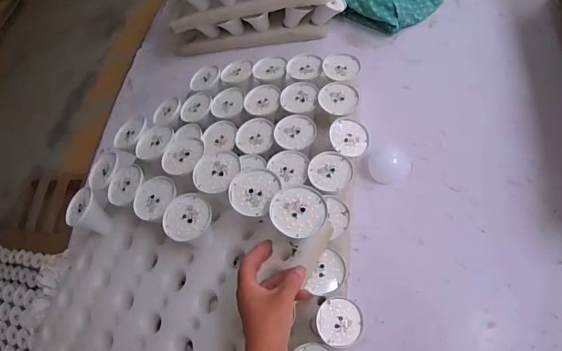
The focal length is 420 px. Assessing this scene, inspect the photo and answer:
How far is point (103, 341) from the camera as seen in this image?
561mm

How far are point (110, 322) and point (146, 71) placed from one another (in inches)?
25.74

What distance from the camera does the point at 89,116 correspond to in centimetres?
217.8

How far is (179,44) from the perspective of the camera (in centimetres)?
100.5

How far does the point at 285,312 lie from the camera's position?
0.42m

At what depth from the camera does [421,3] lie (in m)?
0.82

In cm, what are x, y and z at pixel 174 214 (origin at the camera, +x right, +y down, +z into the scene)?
(-14.1, 4.8, 53.8)

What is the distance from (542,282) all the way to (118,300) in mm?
635

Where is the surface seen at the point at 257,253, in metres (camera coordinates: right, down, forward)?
(-0.029, 0.091, 0.492)

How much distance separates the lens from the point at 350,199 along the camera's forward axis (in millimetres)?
688

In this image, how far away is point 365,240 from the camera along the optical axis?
0.65m

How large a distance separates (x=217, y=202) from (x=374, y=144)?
30.1cm

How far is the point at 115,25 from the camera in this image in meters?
2.54

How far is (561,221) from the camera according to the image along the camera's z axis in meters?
0.55

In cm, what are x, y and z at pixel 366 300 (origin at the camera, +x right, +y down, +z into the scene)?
(12.4, 18.6, 59.9)
